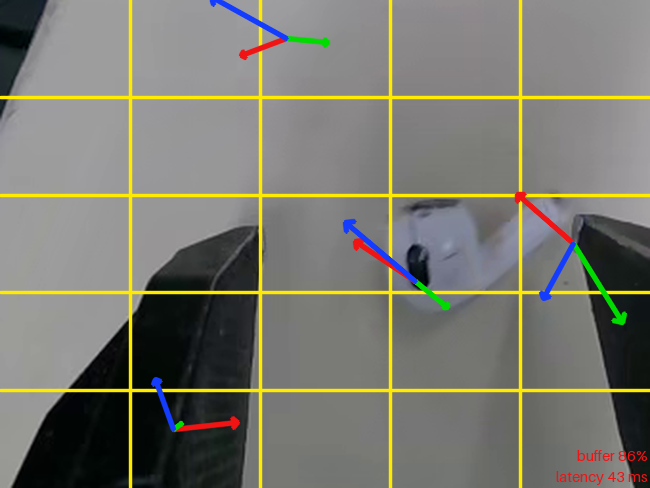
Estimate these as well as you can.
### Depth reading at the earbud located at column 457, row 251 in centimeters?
approximately 12.6 cm

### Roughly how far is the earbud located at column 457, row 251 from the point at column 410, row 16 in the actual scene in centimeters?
approximately 4.1 cm

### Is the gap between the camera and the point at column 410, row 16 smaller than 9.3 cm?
no

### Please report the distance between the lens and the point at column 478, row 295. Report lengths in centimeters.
approximately 13.1 cm

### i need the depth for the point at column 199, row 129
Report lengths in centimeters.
approximately 13.1 cm

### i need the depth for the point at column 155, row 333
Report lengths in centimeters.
approximately 7.3 cm

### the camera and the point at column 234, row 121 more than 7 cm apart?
yes

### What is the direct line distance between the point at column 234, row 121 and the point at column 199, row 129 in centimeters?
approximately 0.6 cm

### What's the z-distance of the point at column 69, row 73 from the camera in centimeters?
approximately 13.2 cm

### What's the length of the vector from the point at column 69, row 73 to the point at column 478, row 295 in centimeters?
approximately 8.2 cm

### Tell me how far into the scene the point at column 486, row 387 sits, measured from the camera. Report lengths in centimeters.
approximately 13.3 cm

